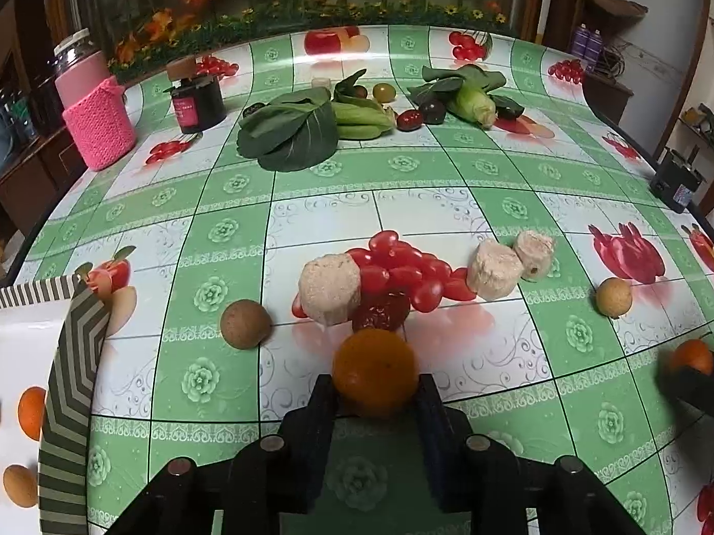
**Question:** With y measured upward from the image's bottom edge, is the y of the dark jar less than the y of the yellowish round fruit located at (613, 298)?
**Answer:** no

**Question:** A tool is carried from the dark jar straight over to the dark red wrinkled fruit located at (380, 311). Does it head left or right in the picture?
**Answer:** right

**Question:** If you average the pixel positions of the yellowish round fruit located at (613, 298) and the dark red wrinkled fruit located at (380, 311), is the result to the right or left of the yellowish round fruit located at (613, 298)?
**Answer:** left

**Question:** Comparing closeness to the camera, which of these claims is a mistake: the dark jar is nearer or the dark red wrinkled fruit located at (380, 311) is nearer?
**Answer:** the dark jar is nearer

**Question:** If some code reports x(the larger orange located at (375, 371)) < x(the dark jar) for this photo, which way across the image, right or left, does its x-axis run?
**Answer:** left

